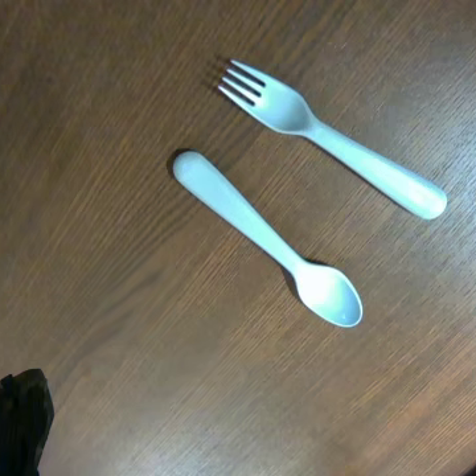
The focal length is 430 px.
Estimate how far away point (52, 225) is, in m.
0.280
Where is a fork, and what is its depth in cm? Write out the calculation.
Pixel: (274, 103)
Opposite edges: (225, 75), (446, 206)
Size in the image = sqrt((446 - 225)^2 + (206 - 75)^2) = 257 px
Real size: about 15.9 cm
Depth = focal length * real size / size in the image = 430 * 15.9 / 257 = 26.6 cm
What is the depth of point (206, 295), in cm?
29.9
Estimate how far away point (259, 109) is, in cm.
25.3
